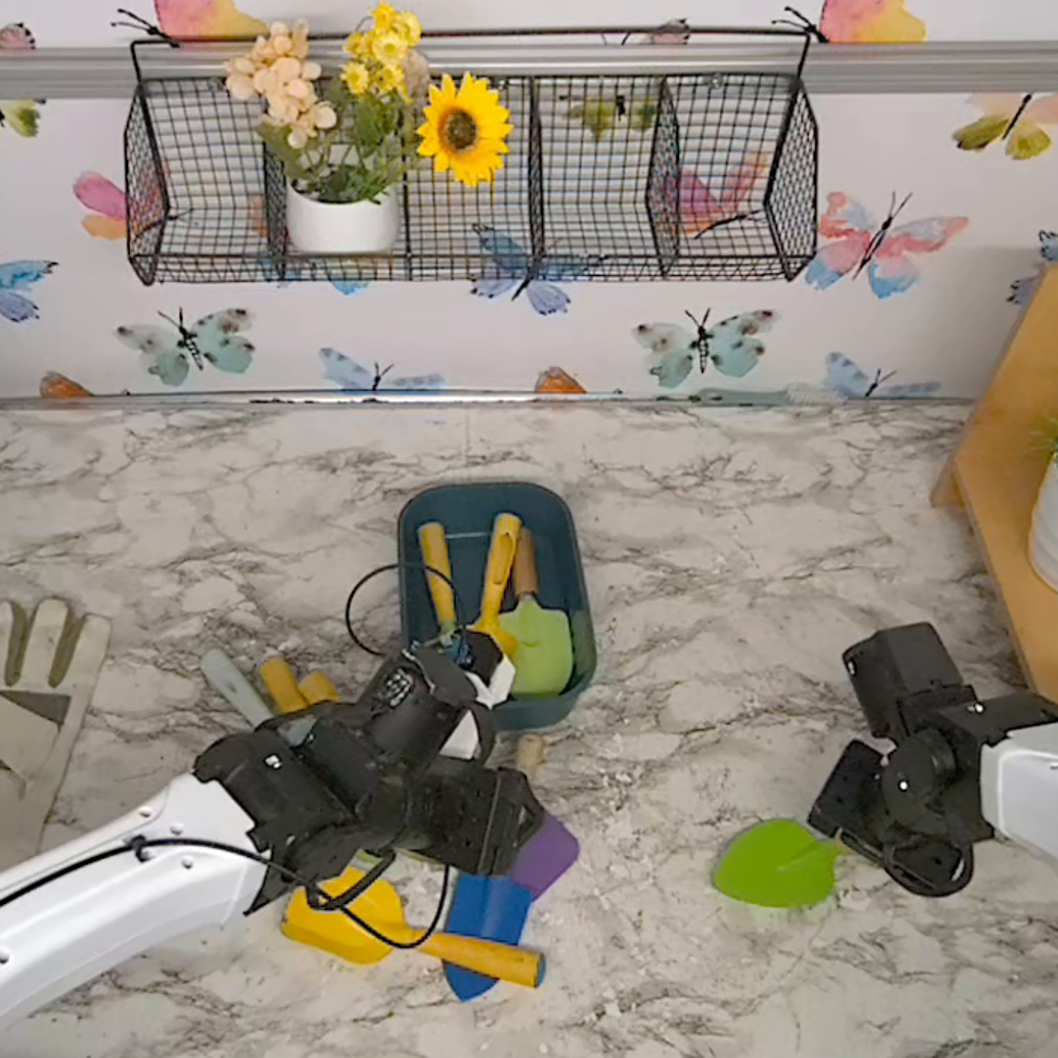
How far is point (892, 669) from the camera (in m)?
0.745
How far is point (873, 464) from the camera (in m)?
1.190
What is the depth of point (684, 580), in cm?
108.9
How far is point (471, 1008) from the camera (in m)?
0.840
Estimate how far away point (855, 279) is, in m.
1.151
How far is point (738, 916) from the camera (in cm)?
88.4
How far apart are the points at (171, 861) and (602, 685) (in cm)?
55.8
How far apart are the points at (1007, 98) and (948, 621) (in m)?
0.469
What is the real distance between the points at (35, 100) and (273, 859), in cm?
74.5
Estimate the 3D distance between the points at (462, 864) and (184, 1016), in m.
0.283
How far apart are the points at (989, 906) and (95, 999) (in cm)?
69.1
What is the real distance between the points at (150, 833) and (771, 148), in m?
0.776
